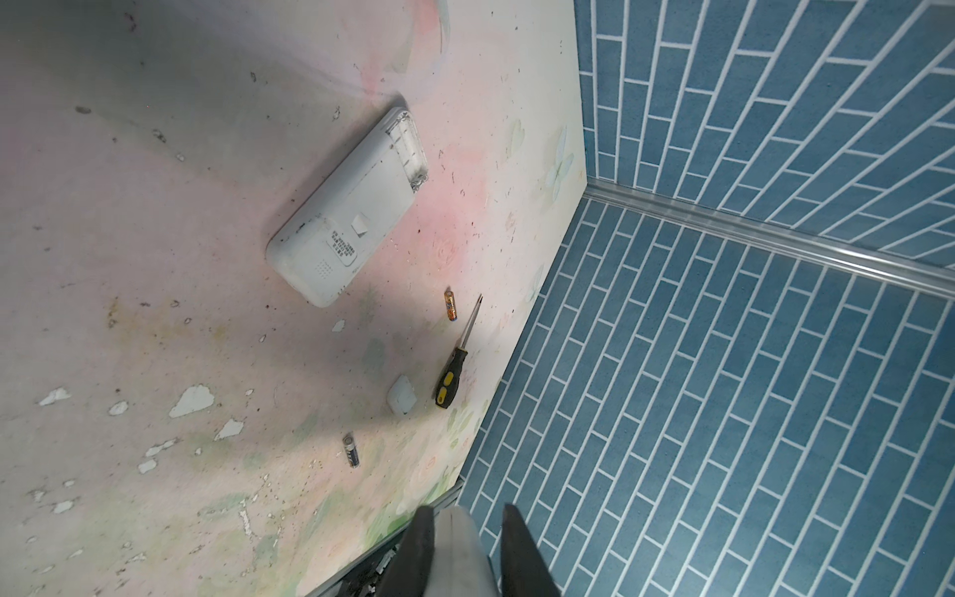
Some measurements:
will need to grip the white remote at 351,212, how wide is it I'd say 0.053m.
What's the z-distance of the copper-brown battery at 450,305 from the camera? The camera is 0.402m from the copper-brown battery at 450,305.
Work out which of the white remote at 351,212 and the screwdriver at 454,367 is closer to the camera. Should be the white remote.
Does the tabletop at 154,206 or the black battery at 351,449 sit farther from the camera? The black battery sits farther back.
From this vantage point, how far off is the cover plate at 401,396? It's about 0.378m away.
